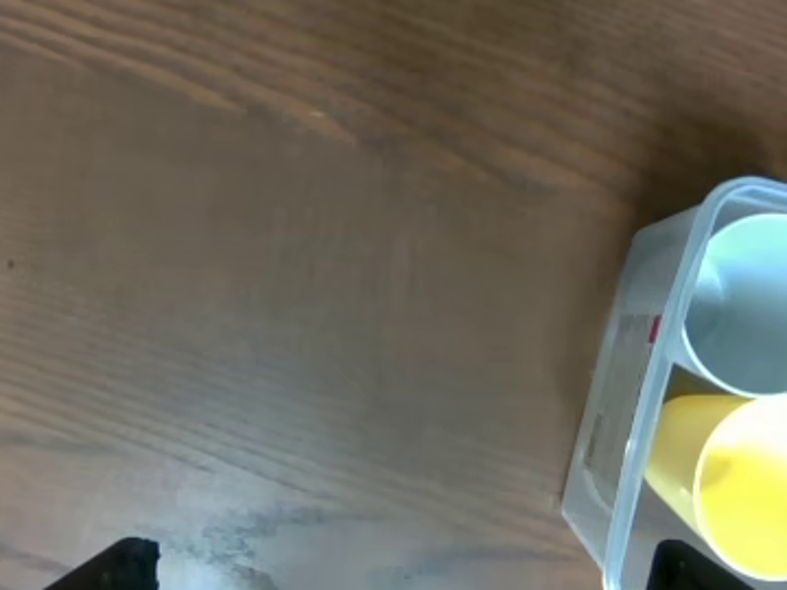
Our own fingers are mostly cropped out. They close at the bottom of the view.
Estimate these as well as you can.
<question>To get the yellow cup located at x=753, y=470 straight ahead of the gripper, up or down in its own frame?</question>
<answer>down</answer>
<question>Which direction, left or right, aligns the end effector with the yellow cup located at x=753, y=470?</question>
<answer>right</answer>
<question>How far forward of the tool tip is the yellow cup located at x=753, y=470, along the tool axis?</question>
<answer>approximately 7.6 inches</answer>
